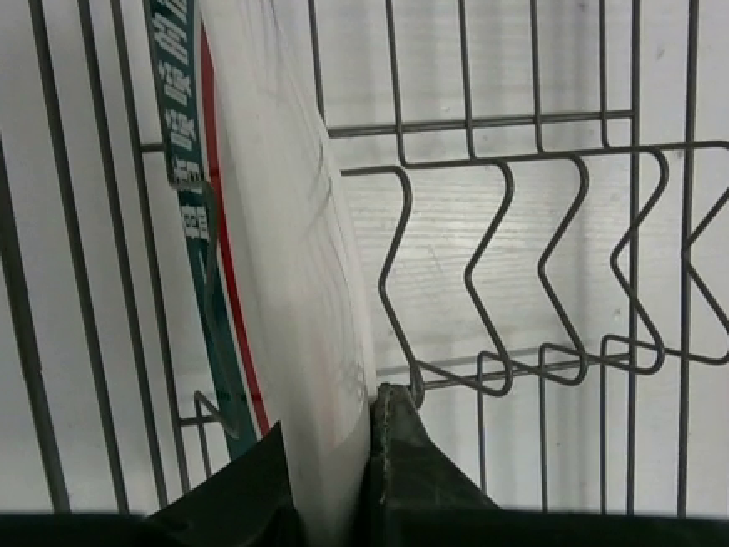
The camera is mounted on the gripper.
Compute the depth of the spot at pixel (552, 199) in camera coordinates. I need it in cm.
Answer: 30.5 centimetres
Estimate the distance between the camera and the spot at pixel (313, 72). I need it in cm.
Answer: 27.7 centimetres
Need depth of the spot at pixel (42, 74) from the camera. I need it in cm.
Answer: 25.8 centimetres
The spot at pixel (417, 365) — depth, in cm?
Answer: 30.0 centimetres
